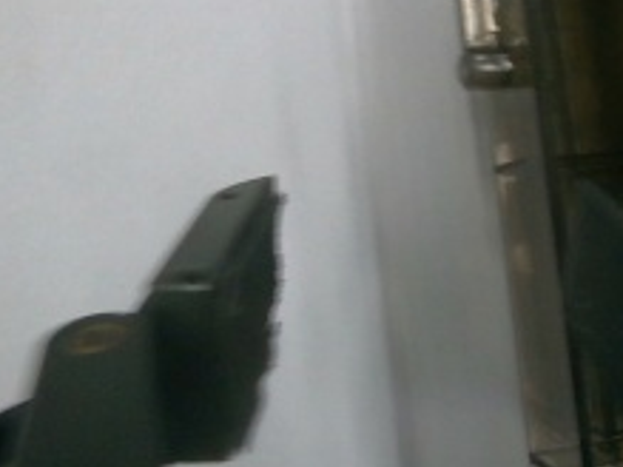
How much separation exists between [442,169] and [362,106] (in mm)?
32

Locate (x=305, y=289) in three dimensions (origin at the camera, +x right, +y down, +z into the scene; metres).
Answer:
(-0.001, 0.017, 0.189)

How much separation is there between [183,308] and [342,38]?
5.61 inches

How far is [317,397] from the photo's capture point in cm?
18.8

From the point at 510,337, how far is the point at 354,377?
0.052m

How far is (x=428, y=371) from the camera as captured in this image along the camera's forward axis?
0.192 m

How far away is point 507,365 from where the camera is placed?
0.638ft

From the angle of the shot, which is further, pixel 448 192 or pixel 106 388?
pixel 448 192

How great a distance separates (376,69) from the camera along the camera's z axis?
0.194 metres

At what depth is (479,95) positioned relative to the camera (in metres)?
0.197

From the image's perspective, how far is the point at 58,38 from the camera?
0.606ft

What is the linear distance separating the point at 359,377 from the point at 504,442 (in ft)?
0.168

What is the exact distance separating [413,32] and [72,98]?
0.107m

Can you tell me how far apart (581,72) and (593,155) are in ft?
0.067

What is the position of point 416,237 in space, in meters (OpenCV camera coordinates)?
(0.033, 0.001, 0.193)

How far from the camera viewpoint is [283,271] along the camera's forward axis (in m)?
0.189

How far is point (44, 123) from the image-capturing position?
18.4 centimetres

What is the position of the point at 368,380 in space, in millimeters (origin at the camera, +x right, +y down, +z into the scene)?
(18, 44, 190)

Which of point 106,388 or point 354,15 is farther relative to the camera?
point 354,15

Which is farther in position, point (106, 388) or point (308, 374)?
point (308, 374)

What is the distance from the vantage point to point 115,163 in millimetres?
185
